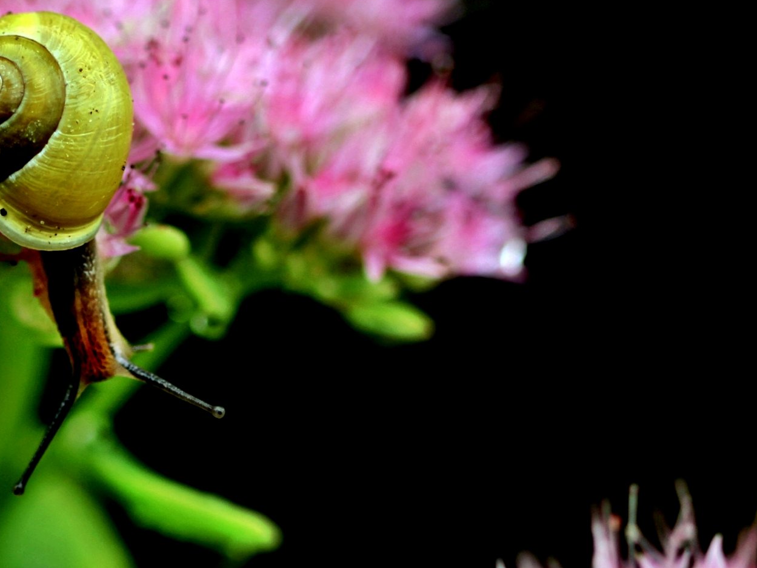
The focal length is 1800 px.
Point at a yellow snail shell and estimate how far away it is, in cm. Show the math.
Pixel: (34, 126)
Edge pixels: (2, 17), (71, 247)
Size in pixels = sqrt((71 - 2)**2 + (247 - 17)**2) = 240 px
Physical size ~ 1.9 cm
Depth = focal length * physical size / size in pixels = 1800 * 1.9 / 240 = 14.2 cm
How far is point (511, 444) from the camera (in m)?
0.211
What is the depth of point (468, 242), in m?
0.173
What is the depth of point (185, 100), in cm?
15.5
